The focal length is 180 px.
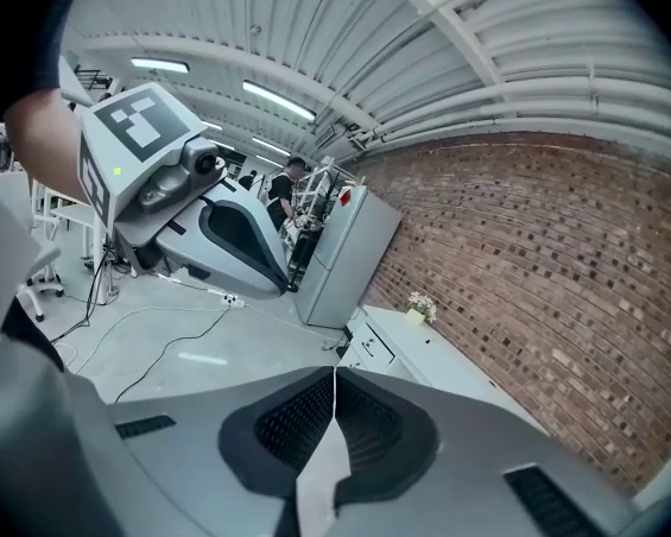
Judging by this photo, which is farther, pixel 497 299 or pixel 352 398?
pixel 497 299

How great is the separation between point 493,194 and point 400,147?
1.738 metres

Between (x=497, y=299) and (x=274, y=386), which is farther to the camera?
(x=497, y=299)

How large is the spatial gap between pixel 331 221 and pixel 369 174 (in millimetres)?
1551

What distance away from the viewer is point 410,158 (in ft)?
6.846

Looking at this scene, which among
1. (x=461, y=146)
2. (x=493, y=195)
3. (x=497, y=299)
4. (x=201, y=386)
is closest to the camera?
(x=201, y=386)

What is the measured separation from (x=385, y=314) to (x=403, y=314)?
25.1 cm

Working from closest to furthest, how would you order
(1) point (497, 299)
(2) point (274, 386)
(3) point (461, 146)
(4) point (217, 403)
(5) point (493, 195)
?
(4) point (217, 403) → (2) point (274, 386) → (1) point (497, 299) → (5) point (493, 195) → (3) point (461, 146)

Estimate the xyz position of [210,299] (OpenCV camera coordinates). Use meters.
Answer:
(-1.243, 0.300, 1.565)

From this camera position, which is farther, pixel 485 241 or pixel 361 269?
pixel 361 269

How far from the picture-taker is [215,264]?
0.397ft

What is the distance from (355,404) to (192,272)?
14.5 cm

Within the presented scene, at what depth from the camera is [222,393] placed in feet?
0.193

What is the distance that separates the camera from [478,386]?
67.6cm

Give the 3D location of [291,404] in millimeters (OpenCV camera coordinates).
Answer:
(-19, 59, 65)

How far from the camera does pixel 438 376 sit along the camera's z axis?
0.666 meters

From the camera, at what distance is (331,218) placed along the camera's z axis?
2013 mm

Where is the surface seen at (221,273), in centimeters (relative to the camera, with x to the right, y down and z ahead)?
(-8.6, 0.3, 12.2)

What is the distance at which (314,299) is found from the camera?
1.868 meters

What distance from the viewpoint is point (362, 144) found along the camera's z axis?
2.790 metres

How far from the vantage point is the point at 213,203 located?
135mm

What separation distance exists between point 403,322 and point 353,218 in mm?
1034

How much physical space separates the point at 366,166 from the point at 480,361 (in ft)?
10.937
